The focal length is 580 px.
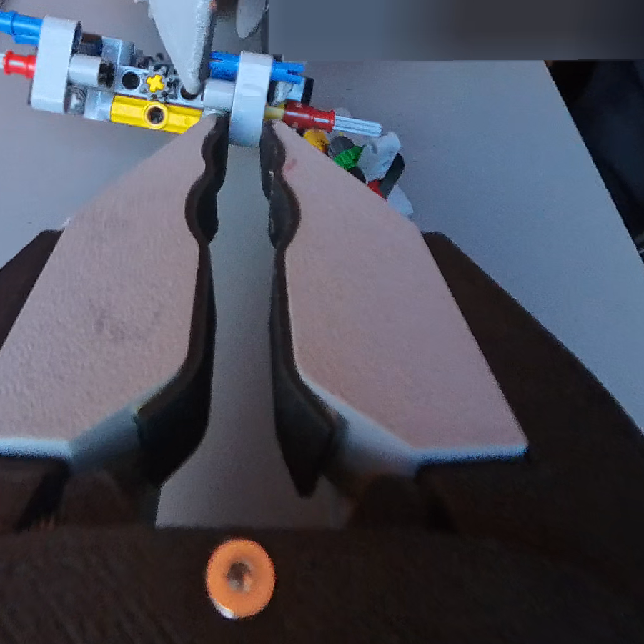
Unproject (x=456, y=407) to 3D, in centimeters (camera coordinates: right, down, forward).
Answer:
(1.5, 0.8, 7.6)

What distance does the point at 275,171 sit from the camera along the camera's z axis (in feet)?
0.36

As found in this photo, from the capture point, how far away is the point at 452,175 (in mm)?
245

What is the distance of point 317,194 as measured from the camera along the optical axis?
10.2 cm

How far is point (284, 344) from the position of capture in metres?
0.08

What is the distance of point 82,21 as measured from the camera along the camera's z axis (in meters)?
0.23

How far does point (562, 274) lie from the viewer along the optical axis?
0.24 metres

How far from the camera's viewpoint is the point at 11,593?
53mm

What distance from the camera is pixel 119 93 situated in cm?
13.3

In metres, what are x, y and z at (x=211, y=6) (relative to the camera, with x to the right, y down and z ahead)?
(-0.026, -0.076, 0.122)

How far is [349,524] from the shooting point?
0.219ft

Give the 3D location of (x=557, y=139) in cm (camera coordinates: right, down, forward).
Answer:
(10.8, -8.8, 26.9)
